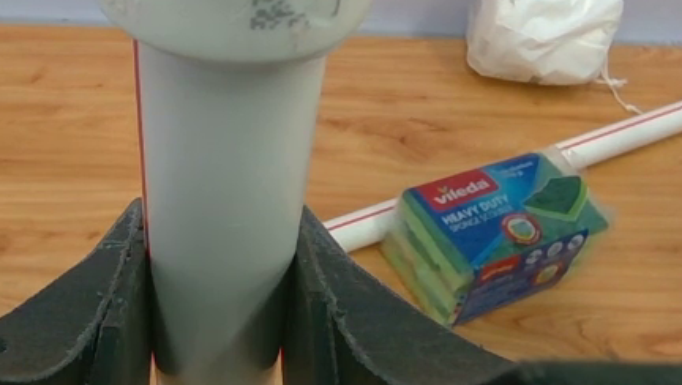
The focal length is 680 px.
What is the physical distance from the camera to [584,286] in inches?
20.23

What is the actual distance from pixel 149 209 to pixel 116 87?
1.737 ft

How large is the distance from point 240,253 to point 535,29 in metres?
0.55

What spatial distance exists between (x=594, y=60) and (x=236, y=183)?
58.1 centimetres

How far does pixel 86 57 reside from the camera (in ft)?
2.01

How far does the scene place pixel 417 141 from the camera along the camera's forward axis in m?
0.59

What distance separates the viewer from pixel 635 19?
752mm

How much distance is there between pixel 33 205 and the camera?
1.596ft

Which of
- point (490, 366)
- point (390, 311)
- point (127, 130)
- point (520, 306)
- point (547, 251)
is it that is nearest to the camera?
point (490, 366)

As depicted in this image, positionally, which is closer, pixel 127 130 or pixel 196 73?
pixel 196 73

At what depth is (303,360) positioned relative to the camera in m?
0.10

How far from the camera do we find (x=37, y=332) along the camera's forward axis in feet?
0.25

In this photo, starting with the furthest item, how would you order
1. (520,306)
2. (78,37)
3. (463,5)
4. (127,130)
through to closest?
(463,5), (78,37), (127,130), (520,306)

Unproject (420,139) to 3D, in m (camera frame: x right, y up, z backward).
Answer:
(0.065, 0.045, -0.597)

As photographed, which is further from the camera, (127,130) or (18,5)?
(18,5)

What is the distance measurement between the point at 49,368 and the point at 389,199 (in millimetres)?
488

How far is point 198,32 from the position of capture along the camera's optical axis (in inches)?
2.63

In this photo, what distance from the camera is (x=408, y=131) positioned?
602 mm

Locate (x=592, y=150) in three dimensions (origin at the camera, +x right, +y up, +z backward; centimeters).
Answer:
(19.8, 3.5, -58.6)

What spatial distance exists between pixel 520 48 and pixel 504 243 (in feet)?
0.76

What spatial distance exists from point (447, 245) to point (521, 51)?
244 millimetres

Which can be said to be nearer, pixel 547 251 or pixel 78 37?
pixel 547 251

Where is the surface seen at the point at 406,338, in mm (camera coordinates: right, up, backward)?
(7, -17, -84)
